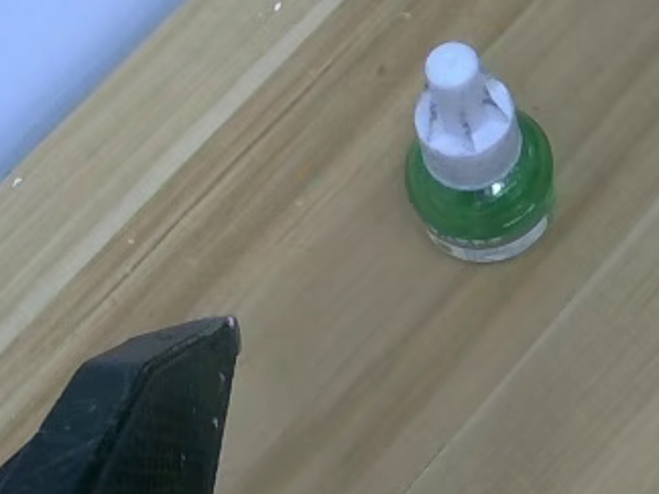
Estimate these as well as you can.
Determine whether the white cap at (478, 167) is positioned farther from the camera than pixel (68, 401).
yes
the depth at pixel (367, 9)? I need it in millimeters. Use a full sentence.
Pixel (367, 9) lies at roughly 348 millimeters from the camera.
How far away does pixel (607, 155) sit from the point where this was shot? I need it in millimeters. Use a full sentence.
The distance between the lens and pixel (607, 155) is 288 millimeters.
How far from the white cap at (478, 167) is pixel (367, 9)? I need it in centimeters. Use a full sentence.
The segment joining pixel (367, 9) and the white cap at (478, 167) has a length of 13.8 centimeters.
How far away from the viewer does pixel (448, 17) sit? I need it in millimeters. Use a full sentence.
The depth of pixel (448, 17) is 333 millimeters.
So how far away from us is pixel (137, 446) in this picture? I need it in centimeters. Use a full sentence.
Pixel (137, 446) lies at roughly 7.4 centimeters from the camera.
